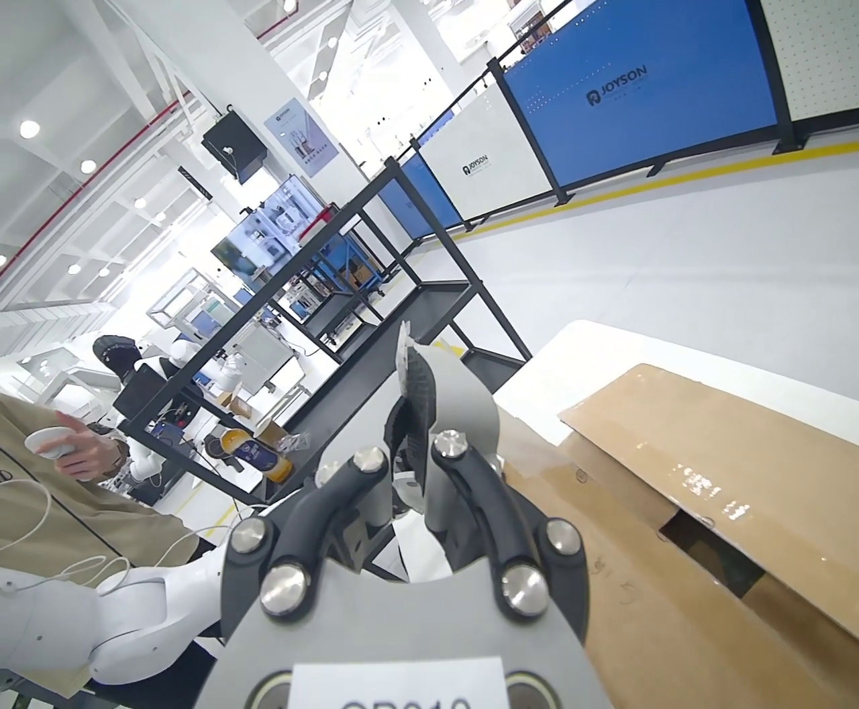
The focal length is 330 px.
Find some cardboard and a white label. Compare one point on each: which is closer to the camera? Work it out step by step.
Cardboard: at (768, 481), depth ~ 21.2 cm
White label: at (448, 683), depth ~ 5.1 cm
Compare the depths: 5.1 < 21.2
Answer: white label
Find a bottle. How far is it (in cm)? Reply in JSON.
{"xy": [237, 442], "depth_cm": 74.4}
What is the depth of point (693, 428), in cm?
27.2
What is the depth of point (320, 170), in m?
3.592
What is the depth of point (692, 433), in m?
0.268
